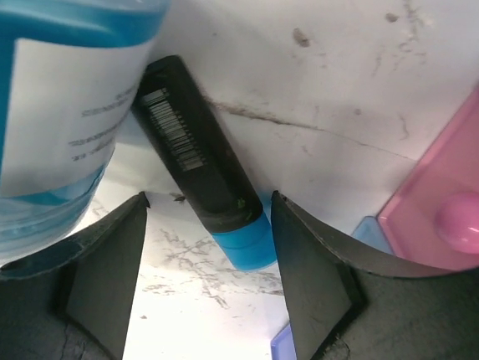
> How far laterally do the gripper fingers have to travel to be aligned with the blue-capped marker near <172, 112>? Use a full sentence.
Relative to the jaws, the side-to-side position of the blue-capped marker near <172, 112> is 0.4 inches to the left.
